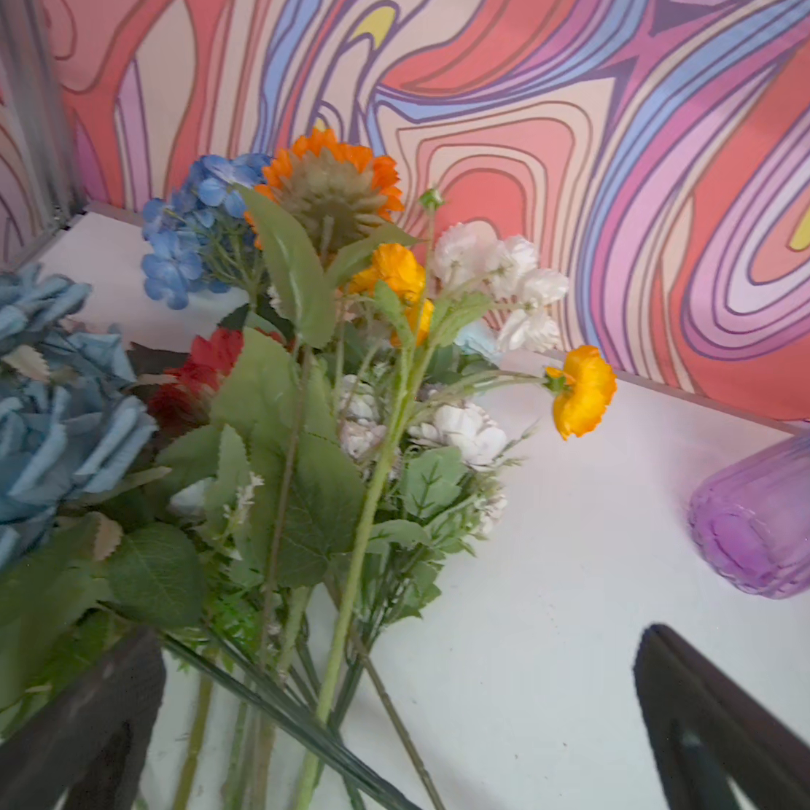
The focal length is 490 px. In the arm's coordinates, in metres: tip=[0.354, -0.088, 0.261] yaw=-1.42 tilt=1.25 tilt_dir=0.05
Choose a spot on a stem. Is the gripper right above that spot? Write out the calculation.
Stem: pixel (206, 697)
Where the gripper would land: (266, 806)
Gap right in the picture ≈ -0.043 m
Gap up in the picture ≈ 0.046 m
Picture right, in the arm's axes = (cos(yaw), sin(yaw)) = (cos(-1.42), sin(-1.42)) = (0.150, -0.989)
Picture up, in the arm's axes = (-sin(yaw), cos(yaw)) = (0.989, 0.150)
Move = gap right · picture right + gap up · picture up = -0.043 · (0.150, -0.989) + 0.046 · (0.989, 0.150) = (0.039, 0.049) m
New position = tip + move = (0.354, -0.088) + (0.039, 0.049) = (0.393, -0.039) m
Length of the move = √(0.039² + 0.049²) = 0.063 m
Lined up (within 0.02 m)? 0.063 ≥ 0.02, so no
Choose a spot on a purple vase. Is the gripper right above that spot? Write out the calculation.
Purple vase: pixel (789, 511)
Where the gripper would land: (266, 806)
Gap right in the picture ≈ 0.359 m
Gap up in the picture ≈ 0.162 m
Picture right, in the arm's axes = (cos(yaw), sin(yaw)) = (cos(-1.42), sin(-1.42)) = (0.150, -0.989)
Picture up, in the arm's axes = (-sin(yaw), cos(yaw)) = (0.989, 0.150)
Move = gap right · picture right + gap up · picture up = 0.359 · (0.150, -0.989) + 0.162 · (0.989, 0.150) = (0.214, -0.331) m
New position = tip + move = (0.354, -0.088) + (0.214, -0.331) = (0.568, -0.419) m
Length of the move = √(0.214² + (-0.331)²) = 0.394 m
Lined up (within 0.02 m)? 0.394 ≥ 0.02, so no
